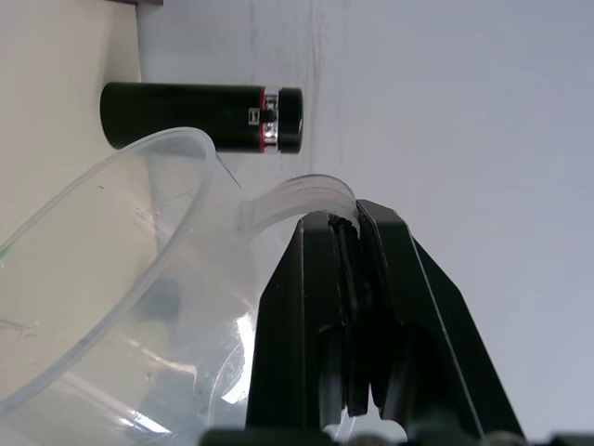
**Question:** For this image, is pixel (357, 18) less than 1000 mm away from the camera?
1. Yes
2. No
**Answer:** 1.

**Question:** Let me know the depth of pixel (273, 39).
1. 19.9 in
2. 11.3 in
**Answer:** 1.

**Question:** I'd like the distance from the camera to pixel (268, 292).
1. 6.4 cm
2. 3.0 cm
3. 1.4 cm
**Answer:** 1.

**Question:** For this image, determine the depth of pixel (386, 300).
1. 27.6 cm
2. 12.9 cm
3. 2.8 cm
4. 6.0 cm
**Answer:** 4.

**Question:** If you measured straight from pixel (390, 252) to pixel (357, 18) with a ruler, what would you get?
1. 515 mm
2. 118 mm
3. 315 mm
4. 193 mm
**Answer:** 1.

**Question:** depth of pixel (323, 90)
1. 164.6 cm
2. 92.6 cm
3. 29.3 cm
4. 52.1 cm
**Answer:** 4.

